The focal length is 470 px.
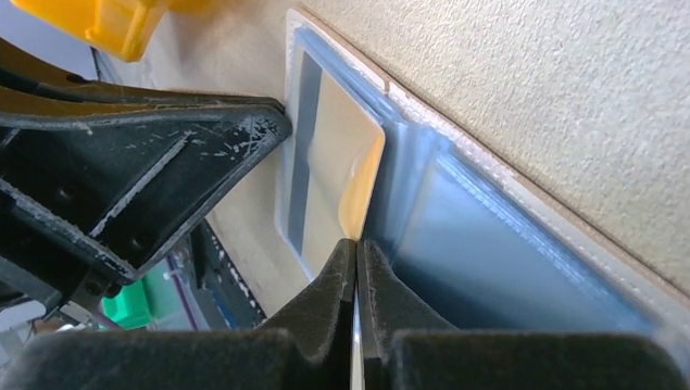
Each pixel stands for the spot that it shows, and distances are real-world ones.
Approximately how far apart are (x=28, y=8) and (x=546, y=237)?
0.949 ft

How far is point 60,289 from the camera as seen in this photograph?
16.6 centimetres

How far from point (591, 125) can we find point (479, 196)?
3.2 cm

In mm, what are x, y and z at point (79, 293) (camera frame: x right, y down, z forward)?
(-94, 35, 169)

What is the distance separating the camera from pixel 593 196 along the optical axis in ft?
0.285

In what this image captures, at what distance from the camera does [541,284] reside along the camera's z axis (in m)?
0.101

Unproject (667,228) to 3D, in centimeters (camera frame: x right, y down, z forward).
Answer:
(5.5, 0.6, 7.7)

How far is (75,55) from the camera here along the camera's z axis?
613 mm

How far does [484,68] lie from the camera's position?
0.101 metres

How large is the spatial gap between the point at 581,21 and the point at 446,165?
4.7 centimetres

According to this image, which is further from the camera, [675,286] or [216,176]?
[216,176]

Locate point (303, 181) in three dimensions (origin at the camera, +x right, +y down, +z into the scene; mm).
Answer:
(-16, -5, 190)

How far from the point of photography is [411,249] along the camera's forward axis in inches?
5.40

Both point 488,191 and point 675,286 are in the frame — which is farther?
point 488,191

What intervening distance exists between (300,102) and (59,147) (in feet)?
0.274

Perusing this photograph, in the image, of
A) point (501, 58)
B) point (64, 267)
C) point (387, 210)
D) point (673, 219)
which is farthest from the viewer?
point (64, 267)

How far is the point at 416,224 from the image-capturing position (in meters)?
0.132

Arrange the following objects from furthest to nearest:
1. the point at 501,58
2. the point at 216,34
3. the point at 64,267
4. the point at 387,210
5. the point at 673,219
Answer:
1. the point at 216,34
2. the point at 64,267
3. the point at 387,210
4. the point at 501,58
5. the point at 673,219

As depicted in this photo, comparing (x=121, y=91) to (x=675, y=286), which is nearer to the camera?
(x=675, y=286)

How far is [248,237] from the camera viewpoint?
285mm

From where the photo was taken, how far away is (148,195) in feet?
0.576

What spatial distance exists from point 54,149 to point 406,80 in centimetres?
12.3

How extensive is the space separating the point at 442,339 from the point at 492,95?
79 millimetres
